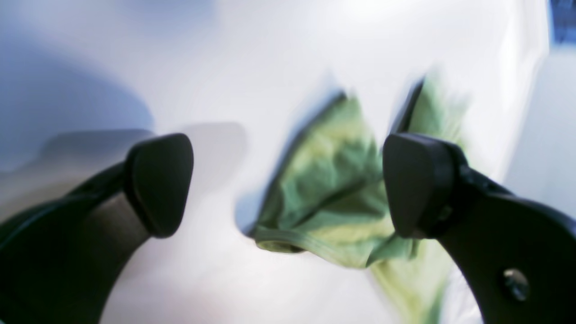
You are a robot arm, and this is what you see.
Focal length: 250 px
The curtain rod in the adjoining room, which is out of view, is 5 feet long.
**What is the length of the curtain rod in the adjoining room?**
The curtain rod is 5 feet long.

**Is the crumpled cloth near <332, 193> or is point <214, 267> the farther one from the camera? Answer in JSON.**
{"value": "crumpled cloth near <332, 193>"}

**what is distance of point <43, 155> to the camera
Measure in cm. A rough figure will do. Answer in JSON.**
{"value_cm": 10}

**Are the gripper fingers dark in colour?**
Yes, the gripper fingers are dark in colour.

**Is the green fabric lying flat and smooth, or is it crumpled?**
The green fabric is crumpled.

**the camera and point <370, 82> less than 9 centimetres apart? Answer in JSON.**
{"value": false}

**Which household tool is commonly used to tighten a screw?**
A screwdriver.

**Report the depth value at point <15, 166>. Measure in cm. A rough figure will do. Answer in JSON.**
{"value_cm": 9}

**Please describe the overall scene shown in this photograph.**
The photograph shows a close view of a pale surface on which green fabric is lying. Two dark, rounded gripper fingers extend into the view from the left and right edges. Much of the image is blurred, and soft bluish shadows fall across the upper left.

